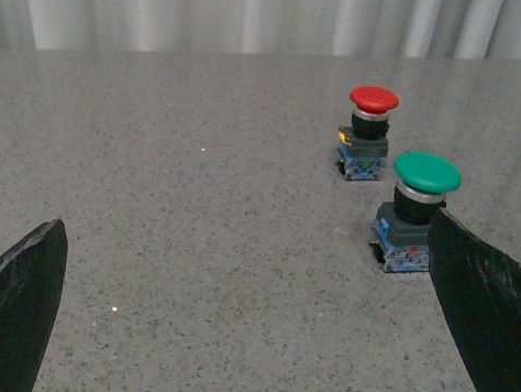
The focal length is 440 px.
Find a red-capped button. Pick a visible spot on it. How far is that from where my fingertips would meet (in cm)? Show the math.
Where the fingertips would meet: pixel (238, 230), depth ≈ 10.2 cm
Red-capped button: pixel (374, 100), depth ≈ 35.4 cm
Ahead = object depth − fingertip depth = 35.4 − 10.2 = 25.2 cm
Right of the fingertips ≈ 13.2 cm
Down from the fingertips ≈ -5.1 cm
Straight-line distance = √(ahead² + right² + down²) = √(25.2² + 13.2² + (-5.1)²) = 28.9 cm
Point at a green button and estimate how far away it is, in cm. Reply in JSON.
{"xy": [425, 172], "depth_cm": 26.9}
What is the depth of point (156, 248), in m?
0.310
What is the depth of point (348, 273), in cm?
29.3
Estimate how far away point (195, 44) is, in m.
0.684
